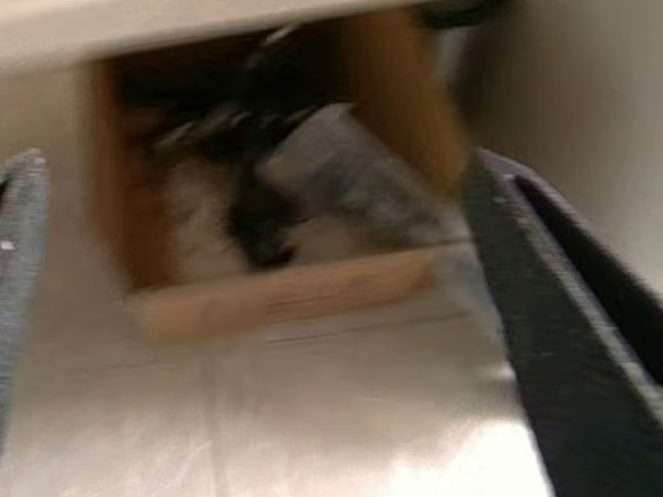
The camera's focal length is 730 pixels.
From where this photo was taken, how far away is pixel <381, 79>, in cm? Looks like 103.6 centimeters.
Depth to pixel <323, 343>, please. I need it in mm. Estimated at 1161 millimeters.
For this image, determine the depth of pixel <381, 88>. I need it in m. It's 1.041 meters away.
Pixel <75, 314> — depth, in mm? I'd say 1156 millimeters.
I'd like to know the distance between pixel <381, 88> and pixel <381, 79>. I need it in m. My estimate is 0.013 meters.
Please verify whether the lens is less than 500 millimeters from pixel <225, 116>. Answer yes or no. no
